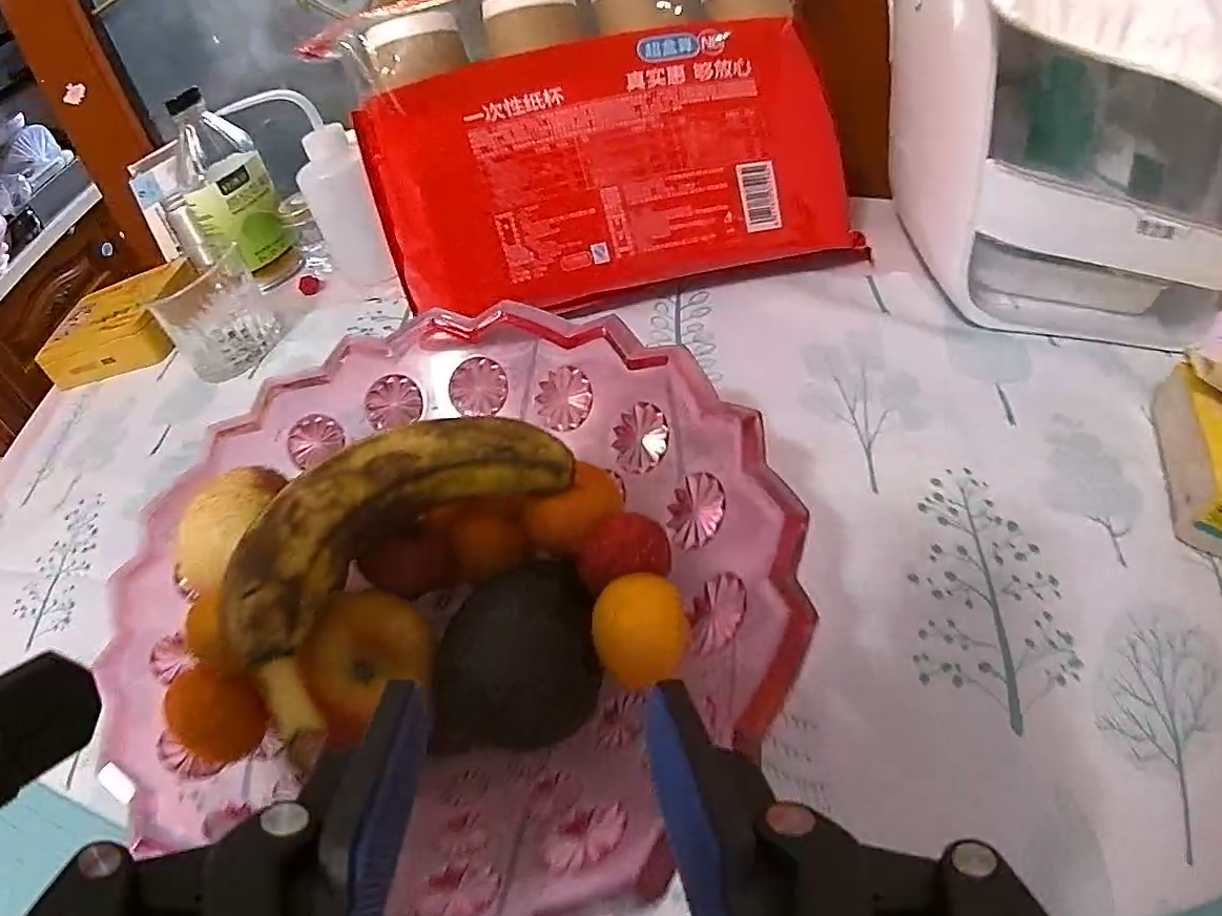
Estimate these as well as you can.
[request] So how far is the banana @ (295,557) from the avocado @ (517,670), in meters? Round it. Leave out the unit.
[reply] 0.08
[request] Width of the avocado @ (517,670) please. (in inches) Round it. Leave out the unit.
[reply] 2
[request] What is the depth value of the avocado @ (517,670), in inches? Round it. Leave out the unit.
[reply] 8
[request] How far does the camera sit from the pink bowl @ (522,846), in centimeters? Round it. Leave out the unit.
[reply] 18
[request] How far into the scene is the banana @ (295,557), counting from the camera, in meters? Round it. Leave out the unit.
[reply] 0.19
